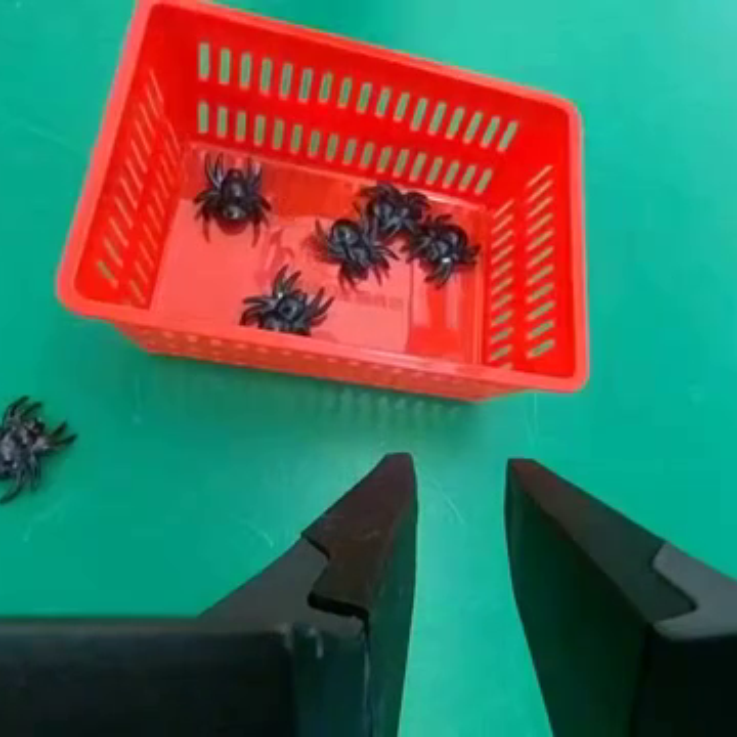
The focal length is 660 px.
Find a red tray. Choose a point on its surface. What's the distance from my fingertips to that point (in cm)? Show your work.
Where the fingertips would meet: at (467, 484), depth ≈ 10.9 cm
Red tray: at (332, 205), depth ≈ 26.3 cm
Forward = object depth − fingertip depth = 26.3 − 10.9 = 15.4 cm
Right of the fingertips ≈ -3.8 cm
Down from the fingertips ≈ -8.4 cm
Distance = √(forward² + right² + down²) = √(15.4² + (-3.8)² + (-8.4)²) = 17.9 cm
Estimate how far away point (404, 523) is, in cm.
8.3
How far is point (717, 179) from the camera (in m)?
0.33
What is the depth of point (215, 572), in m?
0.21
